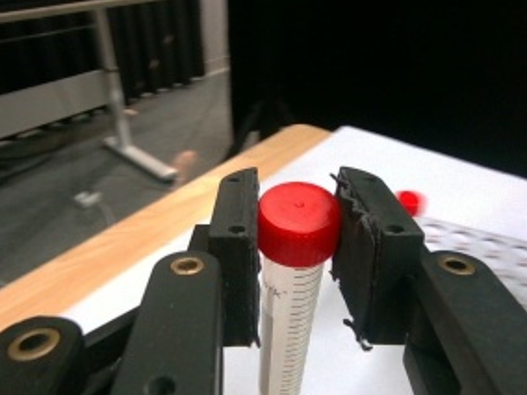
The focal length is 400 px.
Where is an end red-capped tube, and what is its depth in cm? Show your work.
Pixel: (299, 217)
Opposite edges: (299, 182), (299, 266)
Size in the image = 266 − 182 = 84 px
True size ≈ 2.0 cm
Distance from the camera = focal length × true size ÷ size in the image = 400 × 2.0 ÷ 84 = 9.5 cm
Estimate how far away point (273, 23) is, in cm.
148.6
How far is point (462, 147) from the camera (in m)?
1.140
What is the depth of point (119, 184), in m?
1.695
